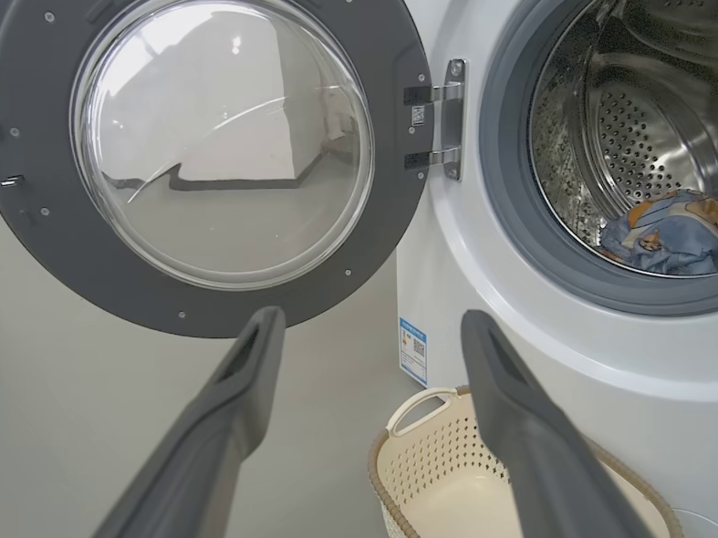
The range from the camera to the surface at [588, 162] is six hundred eighty-three millimetres.
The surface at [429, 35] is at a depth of four hundred eighty-five millimetres.
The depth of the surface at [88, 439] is seven hundred four millimetres.
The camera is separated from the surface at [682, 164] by six hundred forty-eight millimetres.
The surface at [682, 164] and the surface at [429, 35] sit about four hundred forty-seven millimetres from each other.
